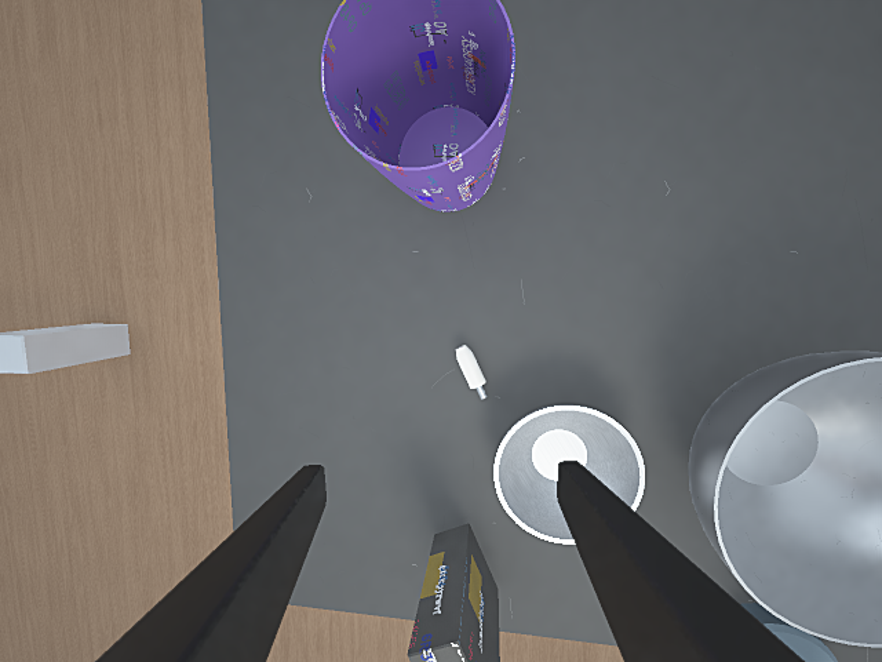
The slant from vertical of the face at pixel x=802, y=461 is 89 deg.
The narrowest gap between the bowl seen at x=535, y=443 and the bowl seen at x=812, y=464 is 2.3 centimetres.
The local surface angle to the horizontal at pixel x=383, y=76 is 88 deg.
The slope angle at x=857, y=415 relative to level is 44 deg.
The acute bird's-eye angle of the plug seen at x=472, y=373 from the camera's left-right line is 65 deg.
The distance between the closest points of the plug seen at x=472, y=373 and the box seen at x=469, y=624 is 10.1 centimetres.
